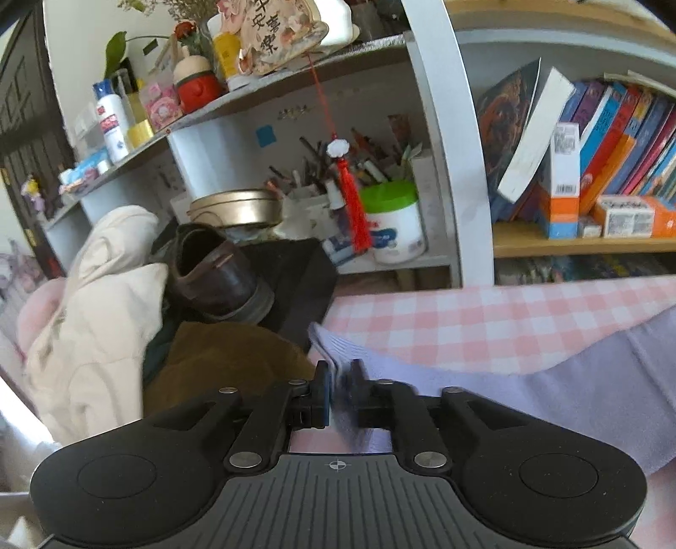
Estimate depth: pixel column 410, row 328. Around 13.2 inches.
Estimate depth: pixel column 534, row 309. Around 11.7 inches.
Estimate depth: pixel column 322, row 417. Around 3.6 inches.
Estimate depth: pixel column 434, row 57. Around 8.8 inches.
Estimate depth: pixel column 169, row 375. Around 10.3 inches.
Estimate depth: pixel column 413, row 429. Around 2.8 inches.
